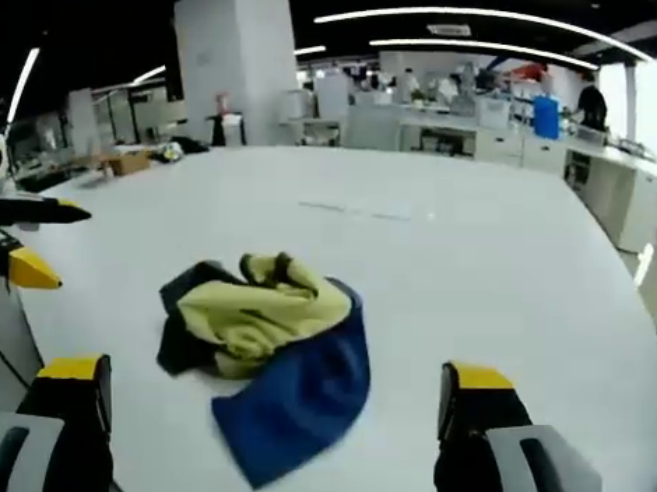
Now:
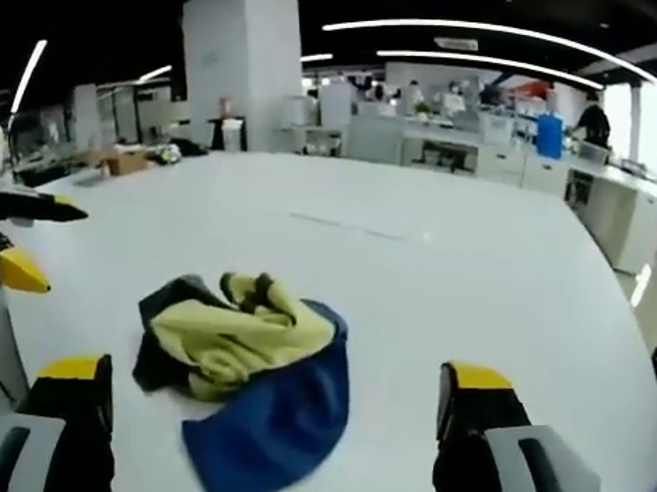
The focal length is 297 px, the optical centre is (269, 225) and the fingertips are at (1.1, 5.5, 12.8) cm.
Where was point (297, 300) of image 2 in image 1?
[316, 275]
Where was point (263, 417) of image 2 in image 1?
[292, 388]
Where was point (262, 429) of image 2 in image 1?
[292, 400]
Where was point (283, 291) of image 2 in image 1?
[301, 267]
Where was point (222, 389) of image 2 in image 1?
[250, 364]
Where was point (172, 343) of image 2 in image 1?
[199, 323]
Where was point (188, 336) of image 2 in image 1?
[213, 315]
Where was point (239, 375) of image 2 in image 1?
[265, 349]
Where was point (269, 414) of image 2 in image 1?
[297, 385]
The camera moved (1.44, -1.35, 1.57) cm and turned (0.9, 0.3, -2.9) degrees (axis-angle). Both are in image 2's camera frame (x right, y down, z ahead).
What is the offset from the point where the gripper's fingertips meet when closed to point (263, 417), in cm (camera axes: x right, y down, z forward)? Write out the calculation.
Match in image 1: (292, 388)
Lens distortion: too large to triangulate
Depth: about 19.6 cm
Right of the camera: about -0.5 cm
Down from the camera: about 14.9 cm
From the fingertips = (right, down, depth) - fingertips = (-0.5, 14.9, 19.6) - (1.1, 5.5, 12.8) = (-1.6, 9.4, 6.8) cm
If I closed now, would that point be between the fingertips? no
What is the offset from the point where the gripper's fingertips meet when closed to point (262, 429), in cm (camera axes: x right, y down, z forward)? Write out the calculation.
Match in image 1: (292, 400)
Lens distortion: too large to triangulate
Depth: about 18.6 cm
Right of the camera: about -0.6 cm
Down from the camera: about 15.4 cm
From the fingertips = (right, down, depth) - fingertips = (-0.6, 15.4, 18.6) - (1.1, 5.5, 12.8) = (-1.7, 9.9, 5.8) cm
If I closed now, would that point be between the fingertips? no
